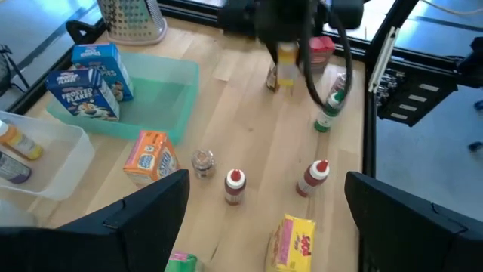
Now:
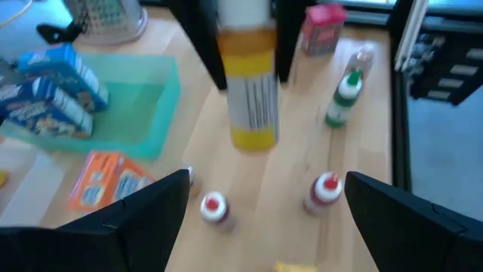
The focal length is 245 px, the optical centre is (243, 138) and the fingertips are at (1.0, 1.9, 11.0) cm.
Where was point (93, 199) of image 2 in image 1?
[147, 166]
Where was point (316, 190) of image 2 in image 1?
[310, 172]
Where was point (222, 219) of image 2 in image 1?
[241, 188]
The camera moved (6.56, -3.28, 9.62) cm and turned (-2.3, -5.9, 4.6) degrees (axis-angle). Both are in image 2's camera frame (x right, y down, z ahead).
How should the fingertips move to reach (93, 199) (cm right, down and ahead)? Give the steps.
In image 1: (147, 166)
Lens distortion: small
With the camera's turn undone = (147, 166) rotated by (2.3, 5.9, -4.6) degrees = (177, 162)
Shift in x = 177 - 93 = 84 px
Pixels from centre = 177 - 243 = -66 px
Depth = (focal length * move right - pixels from centre * move ahead) / shift = (245 * 6.56 - (-66) * 9.62) / 84 = (1607.2 - (-634.92)) / 84 = 2242.12 / 84 = 26.7 cm
Right of the camera: about -16.6 cm
Down from the camera: about 6.8 cm
Offset = (right, down, depth) - fingertips = (-16.6, 6.8, 26.7) - (1.0, 1.9, 11.0) = (-17.6, 4.9, 15.7) cm
If I closed now, would that point be between the fingertips? no
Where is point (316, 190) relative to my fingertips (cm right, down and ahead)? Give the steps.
In image 1: (310, 172)
Lens distortion: small
With the camera's turn undone = (310, 172) rotated by (2.3, 5.9, -4.6) degrees = (340, 156)
Shift in y = 156 - 190 = -34 px
Pixels from centre = 156 - 138 = 18 px
Depth = (focal length * move down - pixels from centre * move ahead) / shift = (245 * (-3.28) - 18 * 9.62) / (-34) = (-803.6 - 173.16) / (-34) = -976.76 / (-34) = 28.7 cm
Right of the camera = (x - centre x) * depth / focal length = (316 - 243) * 28.7 / 245 = 8.6 cm
Down from the camera = (y - centre y) * depth / focal length = (190 - 138) * 28.7 / 245 = 6.1 cm
Offset = (right, down, depth) - fingertips = (8.6, 6.1, 28.7) - (1.0, 1.9, 11.0) = (7.6, 4.2, 17.7) cm
If I closed now, would that point be between the fingertips? no
